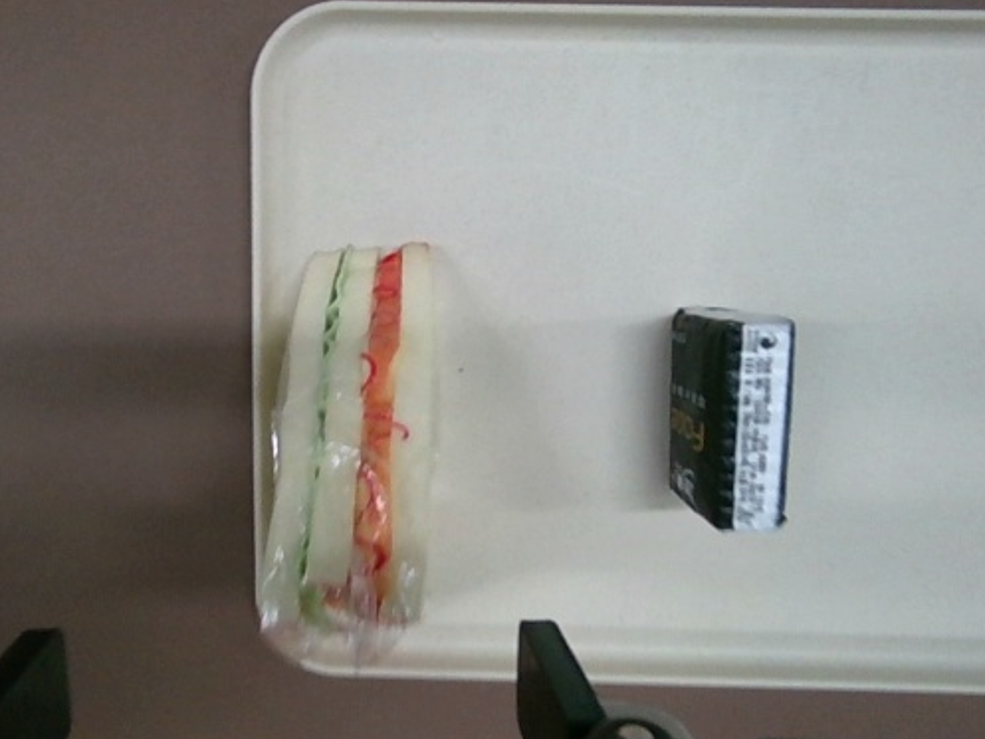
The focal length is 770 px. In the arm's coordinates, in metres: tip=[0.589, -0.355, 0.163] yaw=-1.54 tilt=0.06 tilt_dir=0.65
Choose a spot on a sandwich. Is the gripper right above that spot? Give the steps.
Sandwich: pixel (351, 454)
Going straight down, the gripper lands at: (363, 533)
Offset right in the picture: about -0.004 m
Offset up in the picture: about 0.020 m
Picture right, in the arm's axes = (cos(yaw), sin(yaw)) = (cos(-1.54), sin(-1.54)) = (0.031, -1.000)
Picture up, in the arm's axes = (-sin(yaw), cos(yaw)) = (1.000, 0.031)
Move = offset right * picture right + offset up * picture up = -0.004 * (0.031, -1.000) + 0.020 * (1.000, 0.031) = (0.020, 0.005) m
Goal = tip + move = (0.589, -0.355) + (0.020, 0.005) = (0.609, -0.350) m
Length of the move = sqrt(0.020^2 + 0.005^2) = 0.021 m
Lined up (within 0.02 m)? 0.021 >= 0.02, so no
